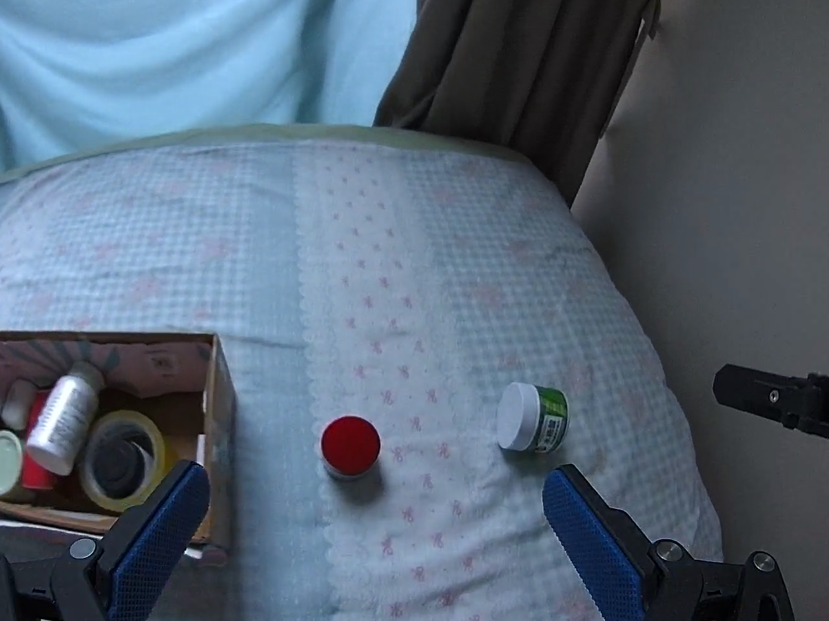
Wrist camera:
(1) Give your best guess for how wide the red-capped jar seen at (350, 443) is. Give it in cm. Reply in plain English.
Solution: The width across the red-capped jar seen at (350, 443) works out to 5.2 cm.
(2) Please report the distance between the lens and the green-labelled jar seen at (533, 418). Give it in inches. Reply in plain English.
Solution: In this image, the depth of the green-labelled jar seen at (533, 418) is roughly 13.8 in.
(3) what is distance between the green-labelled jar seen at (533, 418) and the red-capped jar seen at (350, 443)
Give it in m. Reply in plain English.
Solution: The straight-line distance between the green-labelled jar seen at (533, 418) and the red-capped jar seen at (350, 443) is 0.170 m.
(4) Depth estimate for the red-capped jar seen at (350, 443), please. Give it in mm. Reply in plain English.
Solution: The distance between the lens and the red-capped jar seen at (350, 443) is 338 mm.
